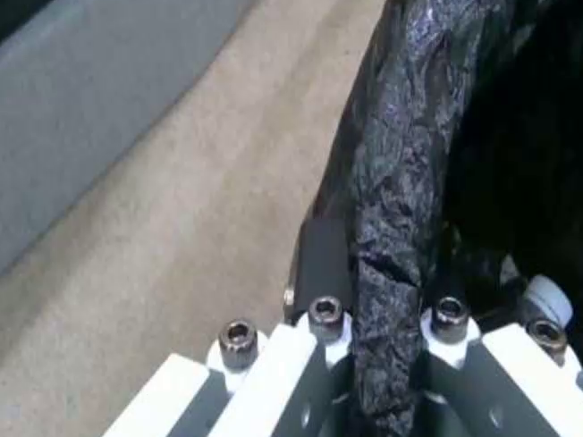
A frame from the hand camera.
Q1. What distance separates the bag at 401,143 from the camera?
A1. 10.7 cm

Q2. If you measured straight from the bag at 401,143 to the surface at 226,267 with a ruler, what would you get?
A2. 44.2 cm

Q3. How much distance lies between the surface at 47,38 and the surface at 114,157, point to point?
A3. 16.1 cm

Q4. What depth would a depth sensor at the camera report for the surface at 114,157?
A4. 60.9 cm

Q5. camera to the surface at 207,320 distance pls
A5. 50.0 cm

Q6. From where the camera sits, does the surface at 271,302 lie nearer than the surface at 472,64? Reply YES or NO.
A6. NO

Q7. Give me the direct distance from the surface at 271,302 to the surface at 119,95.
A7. 28.5 cm

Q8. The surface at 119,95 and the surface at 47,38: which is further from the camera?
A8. the surface at 119,95

